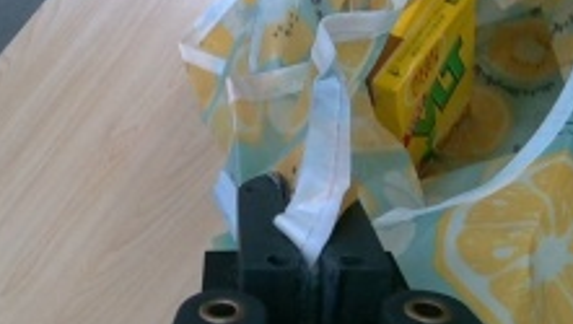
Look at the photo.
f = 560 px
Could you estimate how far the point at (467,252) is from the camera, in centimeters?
13.3
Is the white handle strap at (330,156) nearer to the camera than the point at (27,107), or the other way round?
white handle strap at (330,156)
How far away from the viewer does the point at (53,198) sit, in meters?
0.401
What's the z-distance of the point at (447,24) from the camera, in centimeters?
25.4
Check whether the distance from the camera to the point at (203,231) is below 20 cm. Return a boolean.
False
